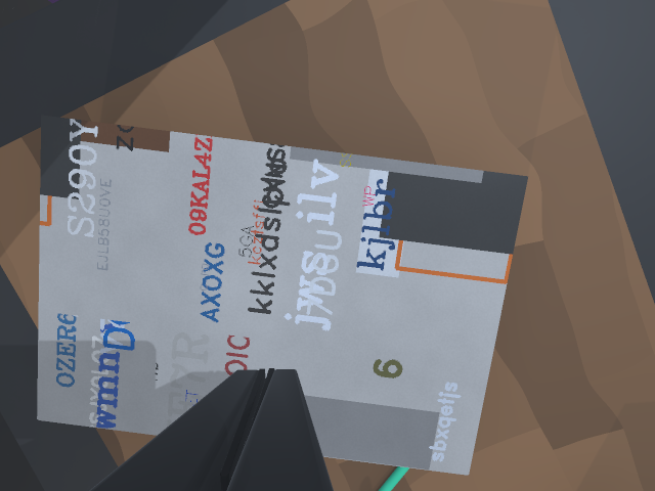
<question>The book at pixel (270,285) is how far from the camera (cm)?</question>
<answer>About 15 centimeters.</answer>
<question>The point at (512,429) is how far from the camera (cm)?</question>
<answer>About 20 centimeters.</answer>
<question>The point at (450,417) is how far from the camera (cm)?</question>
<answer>About 16 centimeters.</answer>
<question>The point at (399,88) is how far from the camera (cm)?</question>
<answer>About 17 centimeters.</answer>
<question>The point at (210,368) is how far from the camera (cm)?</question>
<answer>About 16 centimeters.</answer>
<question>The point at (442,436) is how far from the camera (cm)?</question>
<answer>About 16 centimeters.</answer>
